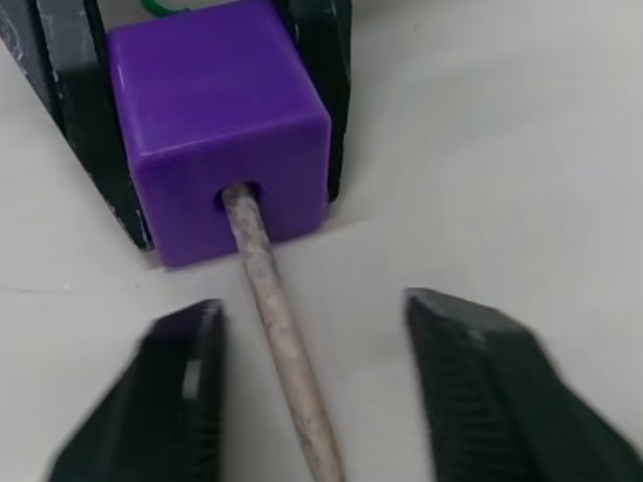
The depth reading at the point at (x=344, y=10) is 10.7 centimeters.
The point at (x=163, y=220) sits 9.6 centimeters from the camera.
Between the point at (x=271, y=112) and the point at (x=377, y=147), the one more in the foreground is the point at (x=271, y=112).
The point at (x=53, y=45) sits 9.5 centimeters from the camera.
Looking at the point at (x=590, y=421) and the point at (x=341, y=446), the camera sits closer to the point at (x=590, y=421).
